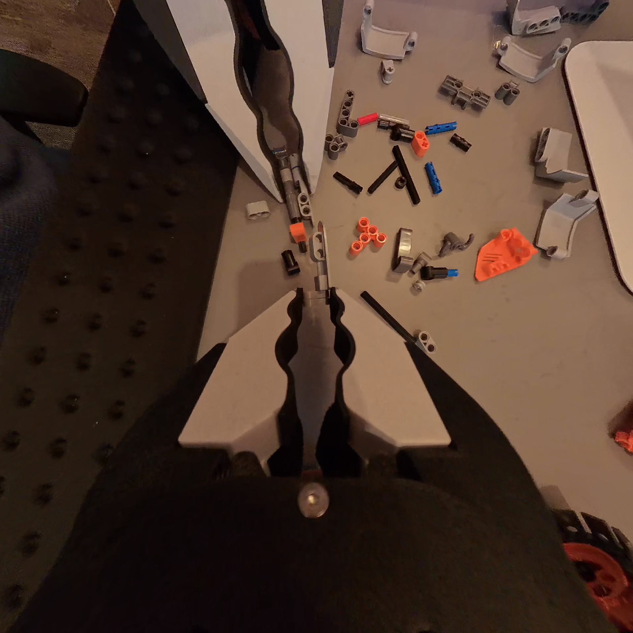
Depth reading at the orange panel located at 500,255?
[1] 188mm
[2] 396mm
1

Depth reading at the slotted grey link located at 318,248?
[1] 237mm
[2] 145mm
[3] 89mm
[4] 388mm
2

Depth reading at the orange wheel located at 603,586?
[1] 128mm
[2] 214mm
1

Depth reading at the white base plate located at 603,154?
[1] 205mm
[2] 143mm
1

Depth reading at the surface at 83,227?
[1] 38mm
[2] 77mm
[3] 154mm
3

